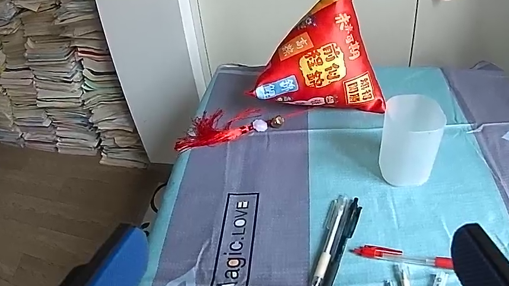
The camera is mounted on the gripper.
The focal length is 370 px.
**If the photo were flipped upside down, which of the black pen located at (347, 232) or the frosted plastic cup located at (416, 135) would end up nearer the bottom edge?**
the frosted plastic cup

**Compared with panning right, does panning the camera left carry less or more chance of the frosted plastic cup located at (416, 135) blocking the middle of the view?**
less

